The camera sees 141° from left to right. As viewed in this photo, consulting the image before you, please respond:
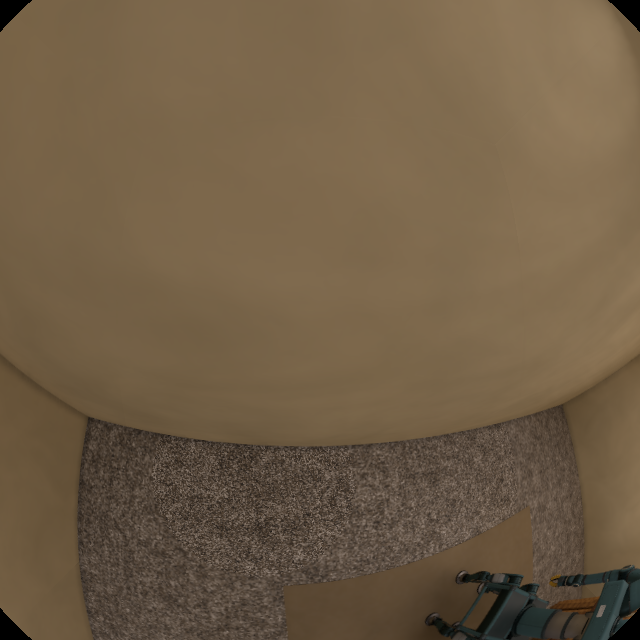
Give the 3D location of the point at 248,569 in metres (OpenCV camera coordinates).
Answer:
(-0.324, 1.132, 0.756)

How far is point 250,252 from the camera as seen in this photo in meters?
0.218

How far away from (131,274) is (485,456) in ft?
6.524

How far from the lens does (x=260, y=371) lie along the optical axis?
1.380ft

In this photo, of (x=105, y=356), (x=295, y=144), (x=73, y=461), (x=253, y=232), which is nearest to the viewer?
(x=295, y=144)

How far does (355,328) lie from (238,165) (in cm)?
23.4

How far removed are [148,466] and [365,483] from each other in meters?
1.090

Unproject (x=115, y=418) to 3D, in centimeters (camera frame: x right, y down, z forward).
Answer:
(-91.3, 44.0, 84.7)

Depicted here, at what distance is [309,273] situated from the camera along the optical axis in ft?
0.802

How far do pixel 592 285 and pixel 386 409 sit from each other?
1.918ft

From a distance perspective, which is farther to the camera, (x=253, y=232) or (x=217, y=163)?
(x=253, y=232)

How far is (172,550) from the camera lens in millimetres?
710

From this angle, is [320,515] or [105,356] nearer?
[105,356]

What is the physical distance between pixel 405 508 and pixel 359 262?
1.421 m

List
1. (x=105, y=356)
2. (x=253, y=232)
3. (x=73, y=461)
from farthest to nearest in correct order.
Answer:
(x=73, y=461) → (x=105, y=356) → (x=253, y=232)

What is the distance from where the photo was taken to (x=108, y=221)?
0.546ft

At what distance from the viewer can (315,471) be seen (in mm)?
1129

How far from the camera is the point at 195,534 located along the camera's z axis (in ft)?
2.616

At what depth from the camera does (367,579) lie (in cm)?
80.9

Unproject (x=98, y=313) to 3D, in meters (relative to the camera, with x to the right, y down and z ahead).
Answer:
(-0.307, -0.009, 0.268)

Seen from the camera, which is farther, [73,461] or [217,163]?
[73,461]

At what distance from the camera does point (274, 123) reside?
0.426 ft

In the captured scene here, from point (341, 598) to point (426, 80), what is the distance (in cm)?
161.8
